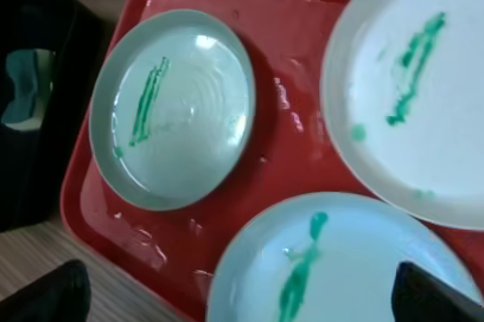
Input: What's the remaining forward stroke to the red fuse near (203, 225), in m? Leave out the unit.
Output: Not in frame.
